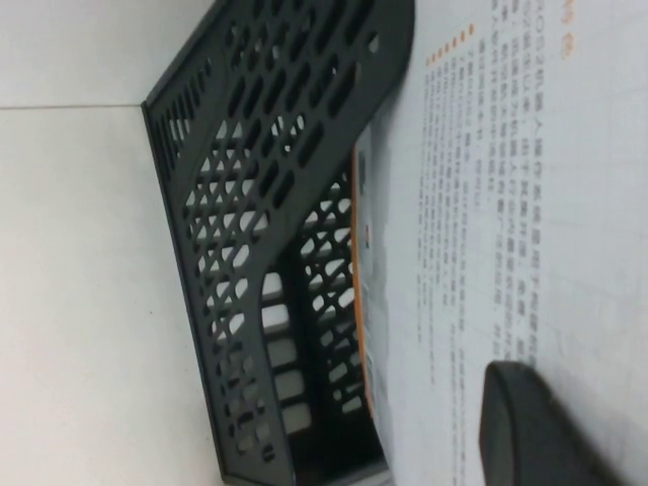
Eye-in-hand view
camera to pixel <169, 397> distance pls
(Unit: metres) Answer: 0.438 metres
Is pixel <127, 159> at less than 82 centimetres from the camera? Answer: yes
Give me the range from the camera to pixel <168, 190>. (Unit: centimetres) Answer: 45.0 centimetres
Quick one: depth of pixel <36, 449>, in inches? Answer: 15.2 inches
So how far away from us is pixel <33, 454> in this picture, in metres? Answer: 0.384 metres
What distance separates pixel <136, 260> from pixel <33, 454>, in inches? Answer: 5.6 inches
